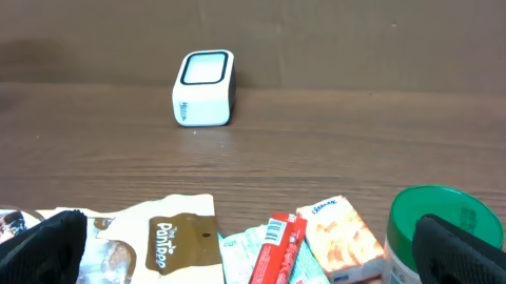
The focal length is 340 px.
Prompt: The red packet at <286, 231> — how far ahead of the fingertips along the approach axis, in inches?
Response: 6 in or so.

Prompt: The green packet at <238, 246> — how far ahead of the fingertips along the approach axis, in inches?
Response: 6 in or so.

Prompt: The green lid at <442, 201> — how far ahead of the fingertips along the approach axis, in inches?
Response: 4 in or so.

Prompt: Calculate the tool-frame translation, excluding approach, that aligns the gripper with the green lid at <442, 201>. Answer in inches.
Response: You'd move 5 in right and 3 in down.

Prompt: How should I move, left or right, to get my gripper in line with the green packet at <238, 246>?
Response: My answer: left.

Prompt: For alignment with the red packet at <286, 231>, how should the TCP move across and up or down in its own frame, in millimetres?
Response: Shift 29 mm right and 148 mm down.

